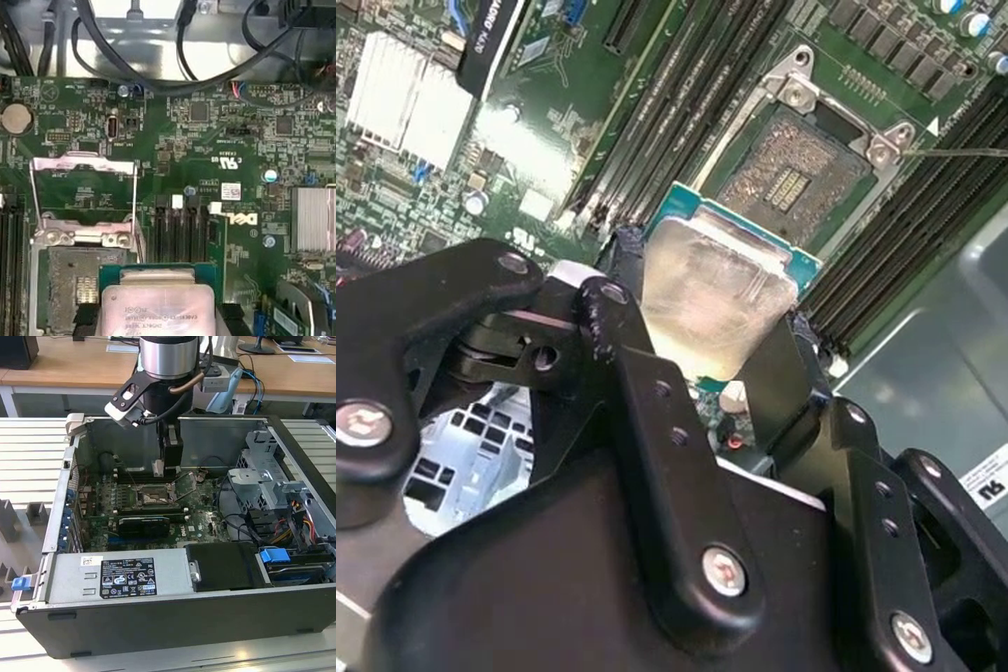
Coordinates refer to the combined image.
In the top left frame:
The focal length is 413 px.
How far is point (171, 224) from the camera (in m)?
0.27
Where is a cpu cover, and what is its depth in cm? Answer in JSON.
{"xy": [83, 185], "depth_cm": 27.6}
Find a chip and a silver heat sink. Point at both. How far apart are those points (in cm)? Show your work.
Chip: at (153, 329), depth ≈ 15.4 cm
Silver heat sink: at (329, 218), depth ≈ 26.5 cm
Offset in the image plane ≈ 12.1 cm
Depth offset = 26.5 - 15.4 = 11.1 cm
Distance = √(offset in the image plane² + depth offset²) = √(12.1² + 11.1²) = 16.4 cm
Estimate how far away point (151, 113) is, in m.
0.28
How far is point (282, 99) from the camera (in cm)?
28.0
